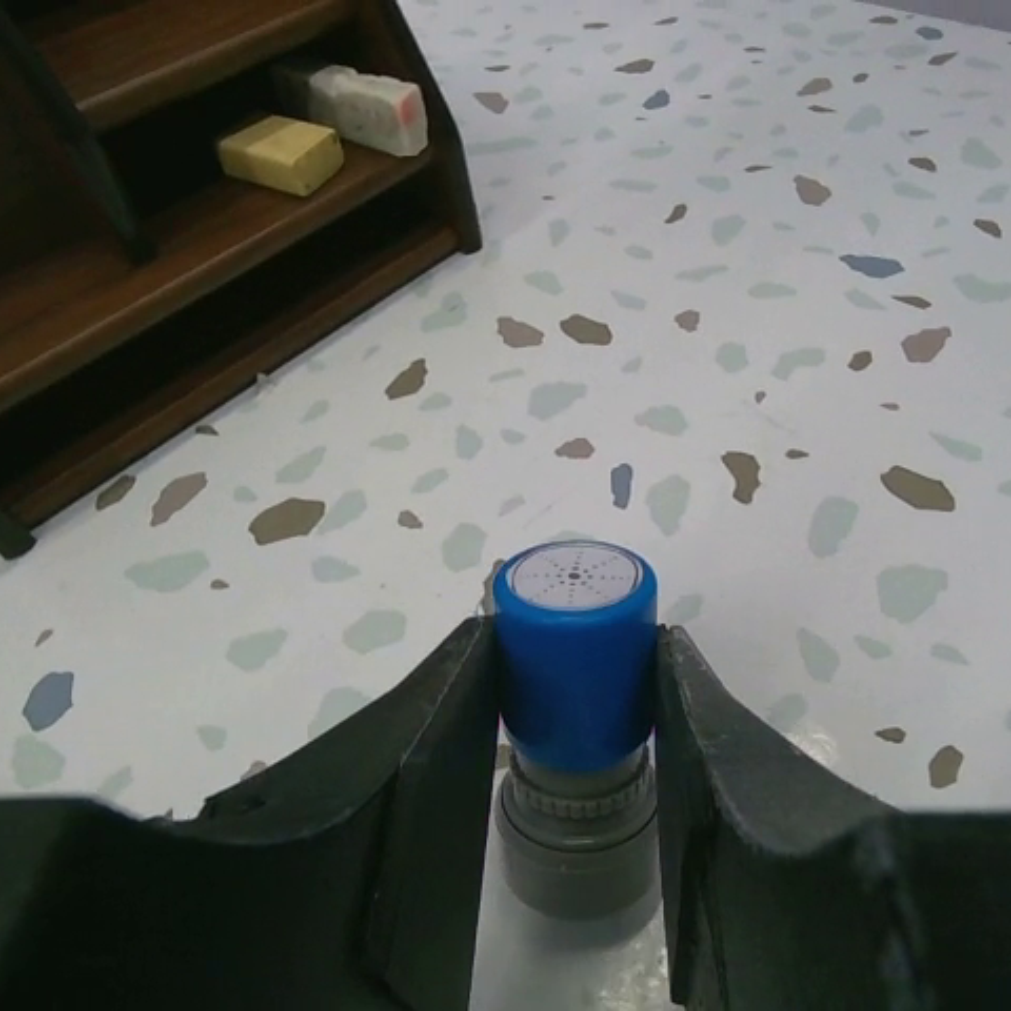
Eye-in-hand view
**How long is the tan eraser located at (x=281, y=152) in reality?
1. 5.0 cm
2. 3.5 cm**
2

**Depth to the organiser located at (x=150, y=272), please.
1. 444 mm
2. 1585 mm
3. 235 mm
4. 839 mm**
3

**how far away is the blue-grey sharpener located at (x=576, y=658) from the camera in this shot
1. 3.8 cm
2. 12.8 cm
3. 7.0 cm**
2

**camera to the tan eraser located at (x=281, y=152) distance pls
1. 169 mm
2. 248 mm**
2

